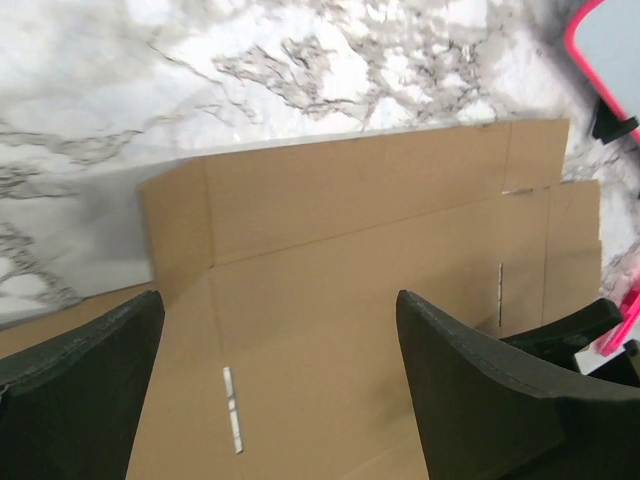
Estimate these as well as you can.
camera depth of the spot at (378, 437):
33.0 cm.
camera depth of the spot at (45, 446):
7.6 cm.
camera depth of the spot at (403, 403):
34.0 cm.
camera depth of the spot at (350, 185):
27.7 cm.
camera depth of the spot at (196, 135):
21.7 cm.
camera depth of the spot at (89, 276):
19.8 cm.
